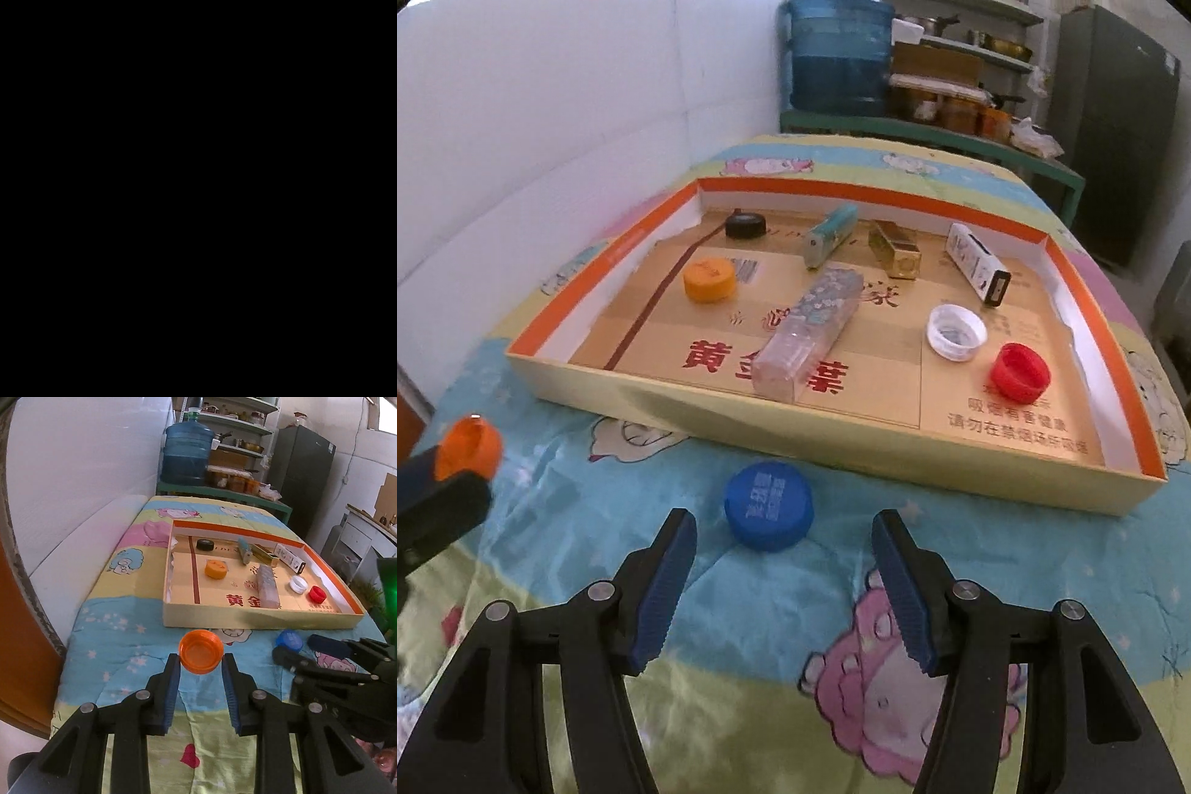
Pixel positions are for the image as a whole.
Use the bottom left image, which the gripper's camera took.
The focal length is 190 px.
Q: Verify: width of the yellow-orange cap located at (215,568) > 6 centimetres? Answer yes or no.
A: No.
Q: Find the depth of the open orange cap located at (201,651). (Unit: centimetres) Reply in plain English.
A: The open orange cap located at (201,651) has a depth from the camera of 12.6 centimetres.
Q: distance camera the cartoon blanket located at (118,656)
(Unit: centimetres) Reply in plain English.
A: The camera is separated from the cartoon blanket located at (118,656) by 15.2 centimetres.
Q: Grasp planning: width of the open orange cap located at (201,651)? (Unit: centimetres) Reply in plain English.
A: The true width of the open orange cap located at (201,651) is 3.0 centimetres.
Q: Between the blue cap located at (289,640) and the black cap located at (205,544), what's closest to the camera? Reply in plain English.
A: Between the blue cap located at (289,640) and the black cap located at (205,544), the one that comes first in depth is the blue cap.
